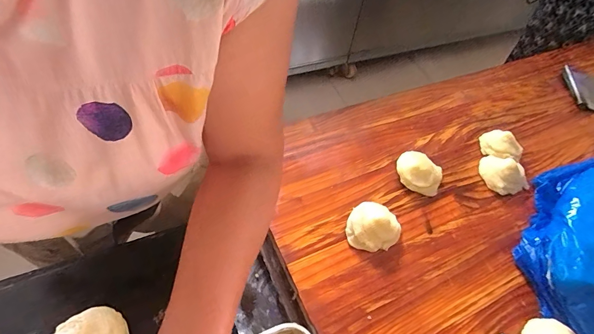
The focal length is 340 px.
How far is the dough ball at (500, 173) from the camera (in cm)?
61.5
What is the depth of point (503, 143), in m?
0.644
